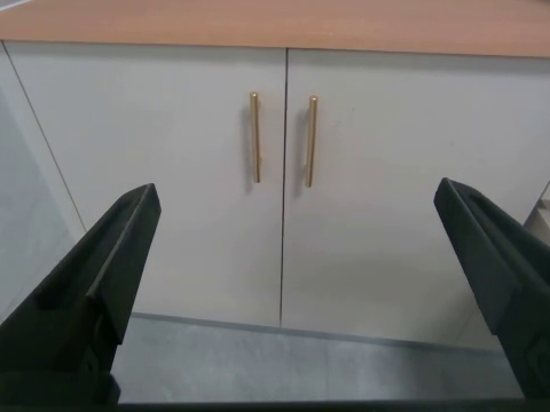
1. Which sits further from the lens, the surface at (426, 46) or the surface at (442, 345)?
the surface at (442, 345)
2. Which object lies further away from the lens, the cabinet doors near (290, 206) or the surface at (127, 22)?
the cabinet doors near (290, 206)
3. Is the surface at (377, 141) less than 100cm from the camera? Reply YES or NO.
YES
